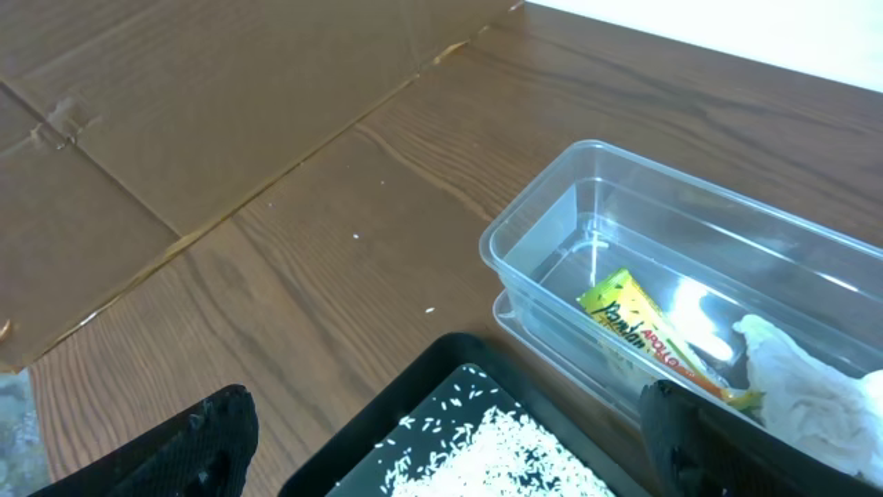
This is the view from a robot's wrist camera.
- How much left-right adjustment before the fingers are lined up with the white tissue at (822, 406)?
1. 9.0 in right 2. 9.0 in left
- 1
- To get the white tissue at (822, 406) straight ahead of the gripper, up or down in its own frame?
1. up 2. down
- 2
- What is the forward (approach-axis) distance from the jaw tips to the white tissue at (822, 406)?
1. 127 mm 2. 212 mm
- 1
